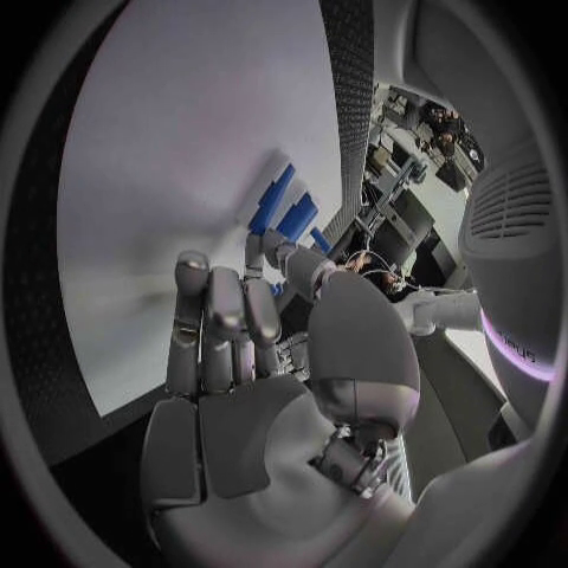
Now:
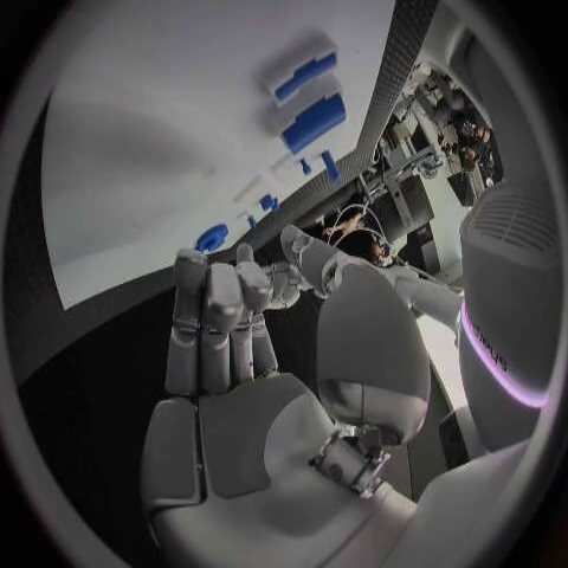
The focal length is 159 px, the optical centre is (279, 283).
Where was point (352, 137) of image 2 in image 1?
[334, 204]
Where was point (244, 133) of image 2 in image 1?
[233, 257]
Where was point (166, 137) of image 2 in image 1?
[167, 290]
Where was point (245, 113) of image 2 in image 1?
[229, 244]
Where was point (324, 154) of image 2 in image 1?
[312, 231]
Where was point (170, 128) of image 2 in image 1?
[169, 283]
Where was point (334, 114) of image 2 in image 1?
[307, 211]
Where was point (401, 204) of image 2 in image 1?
[400, 224]
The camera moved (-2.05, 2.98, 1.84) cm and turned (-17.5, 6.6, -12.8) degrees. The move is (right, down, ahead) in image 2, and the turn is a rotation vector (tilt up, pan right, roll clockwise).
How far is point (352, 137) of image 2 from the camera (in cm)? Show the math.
In image 1: (334, 204)
Lens distortion: too large to triangulate
Depth ~ 22.1 cm
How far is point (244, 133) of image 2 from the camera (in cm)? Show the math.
In image 1: (233, 257)
Lens distortion: too large to triangulate
Depth ~ 11.3 cm
